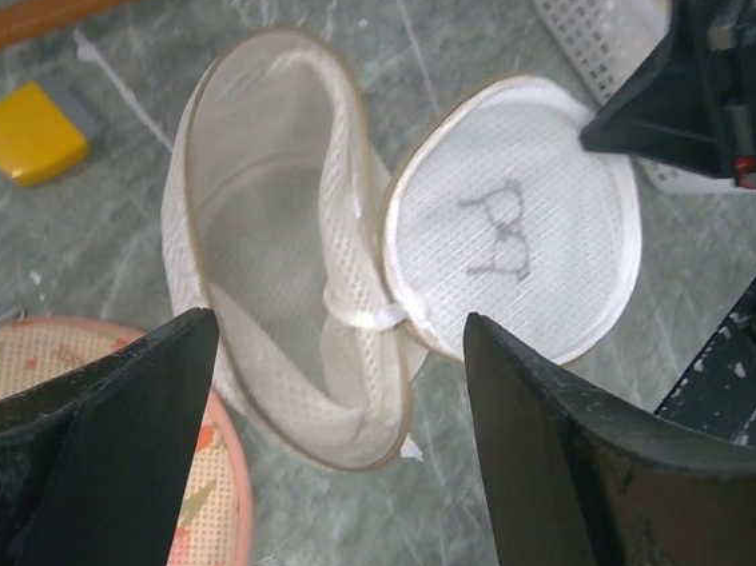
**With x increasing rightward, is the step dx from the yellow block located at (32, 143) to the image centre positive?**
yes

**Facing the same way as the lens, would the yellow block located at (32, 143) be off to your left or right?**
left

